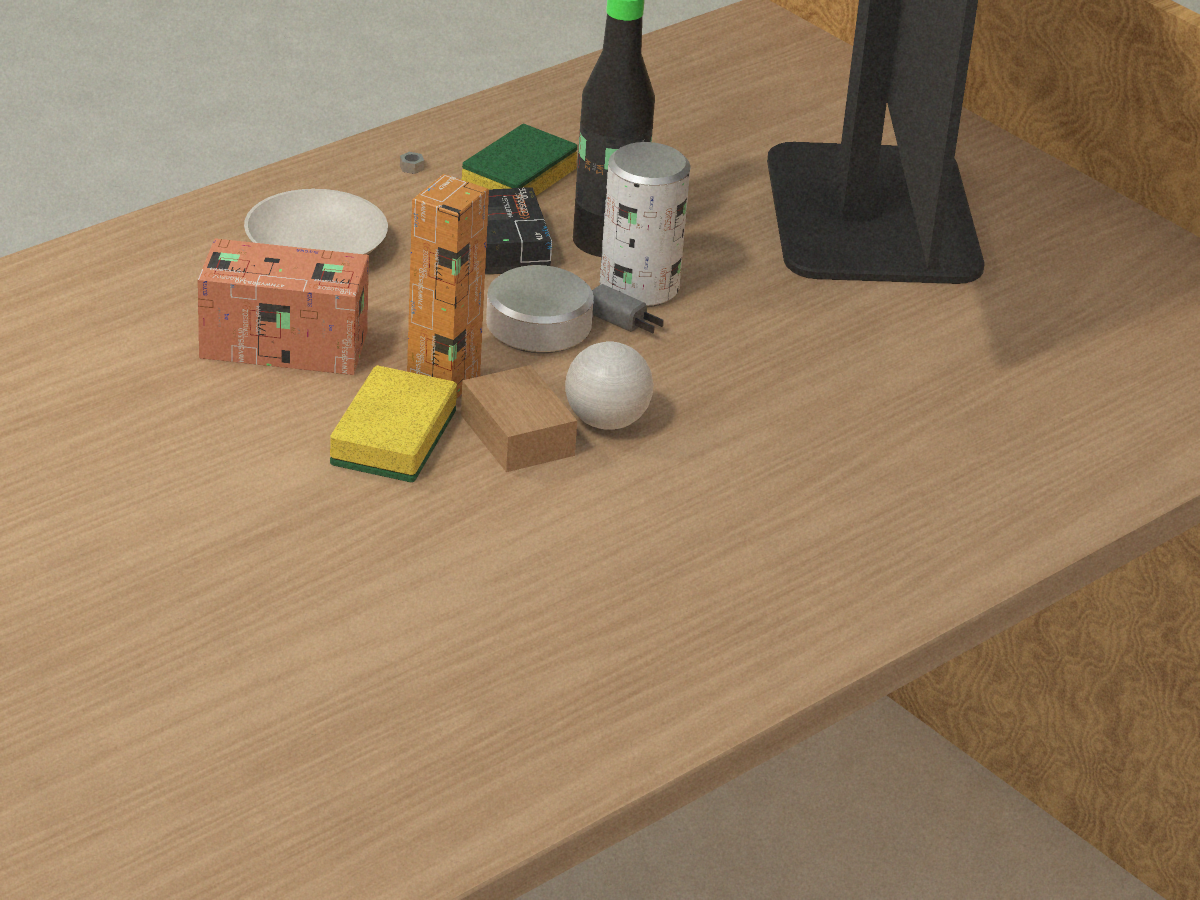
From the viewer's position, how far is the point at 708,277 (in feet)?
8.075

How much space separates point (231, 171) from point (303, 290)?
1707 millimetres

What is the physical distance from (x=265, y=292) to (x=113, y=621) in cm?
34.2

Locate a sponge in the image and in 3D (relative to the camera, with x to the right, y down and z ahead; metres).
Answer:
(522, 161), at (-0.067, -0.249, 2.549)

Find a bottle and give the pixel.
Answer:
(611, 117)

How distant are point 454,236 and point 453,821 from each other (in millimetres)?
498

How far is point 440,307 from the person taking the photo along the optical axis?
2.239m

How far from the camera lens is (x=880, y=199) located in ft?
8.416

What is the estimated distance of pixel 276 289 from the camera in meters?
2.270

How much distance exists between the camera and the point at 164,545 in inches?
83.31

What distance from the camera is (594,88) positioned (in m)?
2.402

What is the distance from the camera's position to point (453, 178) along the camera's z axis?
7.307 ft

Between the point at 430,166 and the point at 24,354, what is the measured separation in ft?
1.462

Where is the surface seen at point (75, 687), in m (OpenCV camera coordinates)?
(-0.352, 0.160, 1.982)

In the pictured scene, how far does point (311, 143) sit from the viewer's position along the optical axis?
13.161 ft

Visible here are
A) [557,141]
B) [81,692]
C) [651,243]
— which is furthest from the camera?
[557,141]

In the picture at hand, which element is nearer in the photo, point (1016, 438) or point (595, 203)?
point (1016, 438)

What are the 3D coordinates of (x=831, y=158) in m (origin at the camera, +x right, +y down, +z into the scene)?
(0.205, -0.259, 2.619)

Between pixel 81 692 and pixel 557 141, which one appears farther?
pixel 557 141
